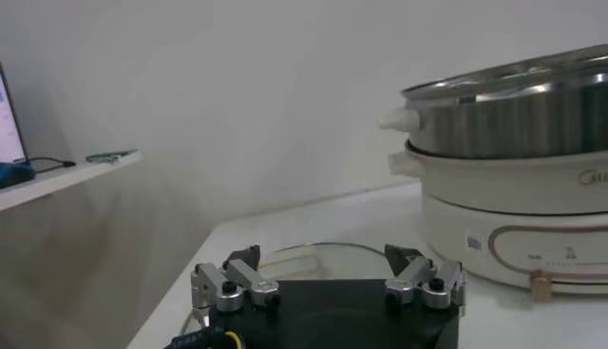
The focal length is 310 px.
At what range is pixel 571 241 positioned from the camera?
27.7 centimetres

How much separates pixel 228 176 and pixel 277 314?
0.612 m

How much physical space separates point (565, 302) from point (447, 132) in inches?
7.72

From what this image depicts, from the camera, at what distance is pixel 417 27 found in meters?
0.633

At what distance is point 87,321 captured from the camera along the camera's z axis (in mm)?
860

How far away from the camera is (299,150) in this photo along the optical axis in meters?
0.712

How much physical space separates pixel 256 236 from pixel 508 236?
0.436 metres

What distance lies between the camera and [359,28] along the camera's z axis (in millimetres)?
641

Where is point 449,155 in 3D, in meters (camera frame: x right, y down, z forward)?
(0.155, -0.026, 0.333)

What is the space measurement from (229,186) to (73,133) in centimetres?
38.6

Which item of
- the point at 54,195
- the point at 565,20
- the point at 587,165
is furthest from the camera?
the point at 54,195

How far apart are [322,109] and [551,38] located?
47.3cm

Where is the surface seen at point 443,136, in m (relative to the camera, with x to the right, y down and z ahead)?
(0.149, -0.047, 0.335)

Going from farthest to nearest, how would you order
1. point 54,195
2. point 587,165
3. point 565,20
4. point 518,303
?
point 54,195 → point 565,20 → point 518,303 → point 587,165

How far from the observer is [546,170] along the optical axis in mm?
270

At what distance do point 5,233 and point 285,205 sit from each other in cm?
73.7

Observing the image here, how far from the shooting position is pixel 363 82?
2.191 ft

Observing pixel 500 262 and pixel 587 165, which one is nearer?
pixel 587 165

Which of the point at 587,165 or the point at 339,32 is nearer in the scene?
the point at 587,165

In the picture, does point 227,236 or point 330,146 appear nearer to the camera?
point 227,236

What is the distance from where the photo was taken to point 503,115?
0.278 m

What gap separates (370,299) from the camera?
15.9 centimetres

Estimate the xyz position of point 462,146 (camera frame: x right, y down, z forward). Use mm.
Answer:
(160, -34, 316)
